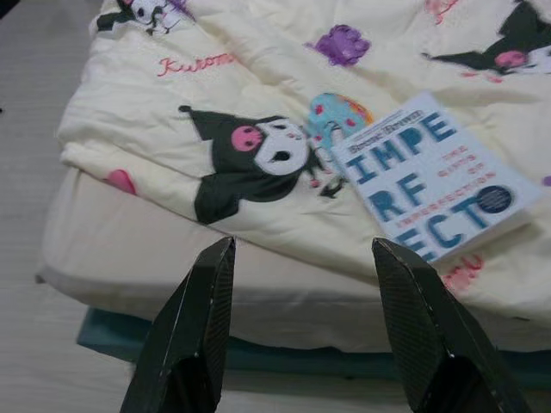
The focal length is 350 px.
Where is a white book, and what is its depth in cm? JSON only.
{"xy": [434, 176], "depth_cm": 39.3}
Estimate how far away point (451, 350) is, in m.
0.07
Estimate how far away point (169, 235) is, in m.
0.46
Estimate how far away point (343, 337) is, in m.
0.47
